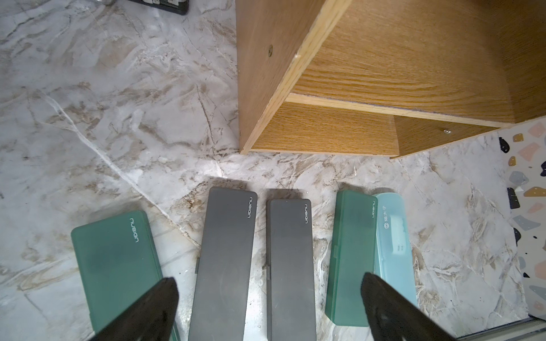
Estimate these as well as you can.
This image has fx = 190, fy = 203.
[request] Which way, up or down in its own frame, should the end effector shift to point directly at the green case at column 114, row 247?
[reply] Down
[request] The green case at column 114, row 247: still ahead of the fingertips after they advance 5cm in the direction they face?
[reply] Yep
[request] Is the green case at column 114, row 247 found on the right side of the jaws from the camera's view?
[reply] Nope
